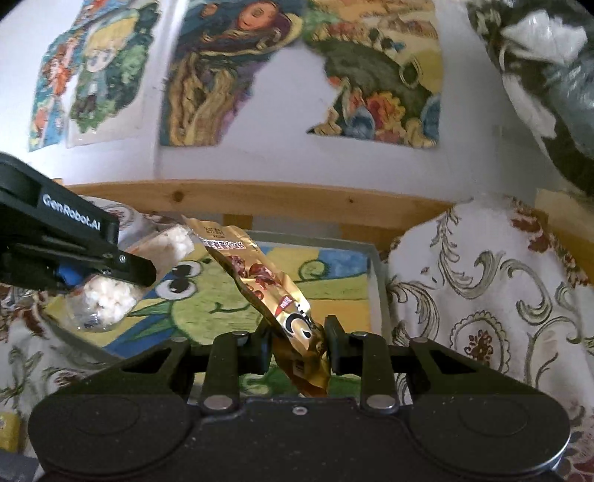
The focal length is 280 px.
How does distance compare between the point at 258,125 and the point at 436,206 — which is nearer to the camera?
the point at 436,206

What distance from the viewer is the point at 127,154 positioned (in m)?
0.471

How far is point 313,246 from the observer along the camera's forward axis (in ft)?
1.264

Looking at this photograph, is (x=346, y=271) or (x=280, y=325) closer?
(x=280, y=325)

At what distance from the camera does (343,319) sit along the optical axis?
27.5cm

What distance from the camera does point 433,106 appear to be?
1.343 ft

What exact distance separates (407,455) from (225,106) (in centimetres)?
52.8

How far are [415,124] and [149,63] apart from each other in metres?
0.548

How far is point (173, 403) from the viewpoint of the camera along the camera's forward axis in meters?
0.052

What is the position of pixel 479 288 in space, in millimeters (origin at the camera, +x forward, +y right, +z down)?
(230, 175, 32)

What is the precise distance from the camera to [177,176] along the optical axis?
48.1 centimetres

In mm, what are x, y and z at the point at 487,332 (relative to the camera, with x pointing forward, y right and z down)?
(194, 161, 66)

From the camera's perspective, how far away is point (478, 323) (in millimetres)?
208

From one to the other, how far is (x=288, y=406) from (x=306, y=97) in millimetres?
483

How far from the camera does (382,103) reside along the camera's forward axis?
0.420 meters

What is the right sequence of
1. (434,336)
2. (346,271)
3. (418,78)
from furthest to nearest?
1. (418,78)
2. (346,271)
3. (434,336)

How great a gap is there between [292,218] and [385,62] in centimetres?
33.5

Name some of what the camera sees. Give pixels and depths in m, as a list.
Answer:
- wooden rail [297, 198]: 0.416 m
- gold snack packet [267, 282]: 0.124 m
- white wall [282, 141]: 0.454 m
